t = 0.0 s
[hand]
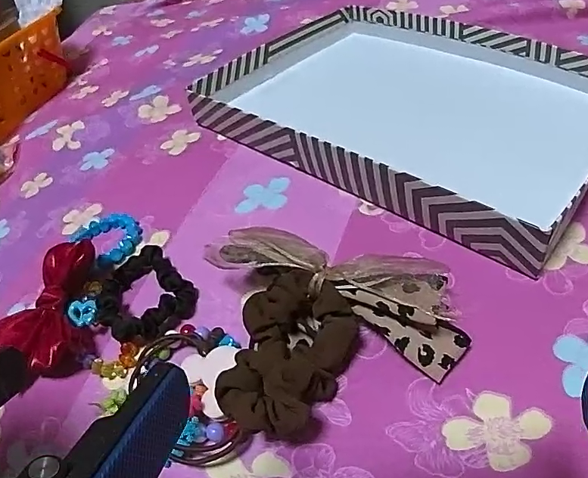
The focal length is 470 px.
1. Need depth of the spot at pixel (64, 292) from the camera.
26.7 cm
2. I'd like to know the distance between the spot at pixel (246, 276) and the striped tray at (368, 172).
9.4 cm
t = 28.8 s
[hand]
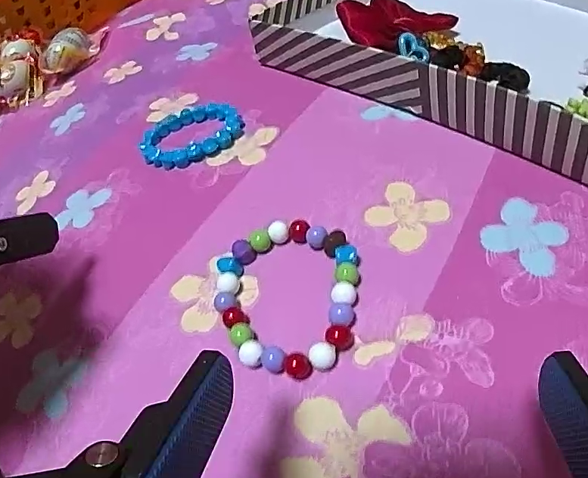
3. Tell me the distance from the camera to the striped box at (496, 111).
20.3 cm
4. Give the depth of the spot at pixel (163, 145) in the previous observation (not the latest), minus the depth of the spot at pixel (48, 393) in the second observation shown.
22.7 cm
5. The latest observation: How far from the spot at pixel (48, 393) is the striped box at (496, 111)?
24.7 cm
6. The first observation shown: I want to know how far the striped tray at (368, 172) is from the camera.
27.1 cm
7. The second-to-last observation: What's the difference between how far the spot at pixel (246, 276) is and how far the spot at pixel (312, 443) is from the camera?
8.1 cm
